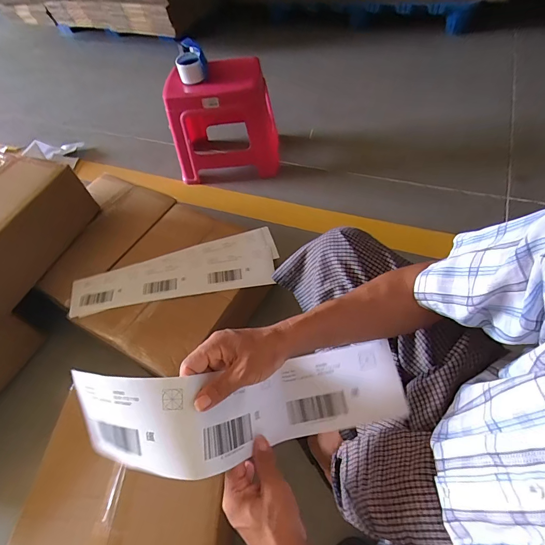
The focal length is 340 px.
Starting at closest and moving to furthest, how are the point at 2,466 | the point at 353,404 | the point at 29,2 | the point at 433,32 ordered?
the point at 353,404 → the point at 2,466 → the point at 433,32 → the point at 29,2

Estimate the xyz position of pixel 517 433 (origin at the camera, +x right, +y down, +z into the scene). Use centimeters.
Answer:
(18.4, 12.1, 25.7)

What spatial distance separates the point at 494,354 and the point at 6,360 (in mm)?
1020

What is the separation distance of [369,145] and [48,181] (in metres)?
0.950

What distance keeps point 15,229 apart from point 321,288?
733 millimetres

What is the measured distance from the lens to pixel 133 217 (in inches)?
35.81

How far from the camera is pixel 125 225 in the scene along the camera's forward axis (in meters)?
0.903

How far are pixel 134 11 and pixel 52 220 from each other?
1.262 metres

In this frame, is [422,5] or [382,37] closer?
[422,5]

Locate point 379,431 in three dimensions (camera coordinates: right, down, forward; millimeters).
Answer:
(142, 211, 451)

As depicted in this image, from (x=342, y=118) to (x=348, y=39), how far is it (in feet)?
2.394

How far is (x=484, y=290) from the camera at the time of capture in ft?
1.069

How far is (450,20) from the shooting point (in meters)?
1.400

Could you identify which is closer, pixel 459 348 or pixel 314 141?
pixel 459 348

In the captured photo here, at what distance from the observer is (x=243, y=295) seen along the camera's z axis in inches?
30.04

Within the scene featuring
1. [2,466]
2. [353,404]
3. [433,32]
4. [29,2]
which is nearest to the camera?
[353,404]

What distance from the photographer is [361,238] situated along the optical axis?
1.746 ft

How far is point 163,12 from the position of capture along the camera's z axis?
4.848 feet

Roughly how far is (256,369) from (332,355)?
14.9 centimetres

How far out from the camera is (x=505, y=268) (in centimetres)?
30.4

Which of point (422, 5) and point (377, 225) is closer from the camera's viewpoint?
point (377, 225)

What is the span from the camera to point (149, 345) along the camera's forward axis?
702mm

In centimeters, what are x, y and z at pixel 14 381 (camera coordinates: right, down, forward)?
(-64.8, 27.4, 85.7)
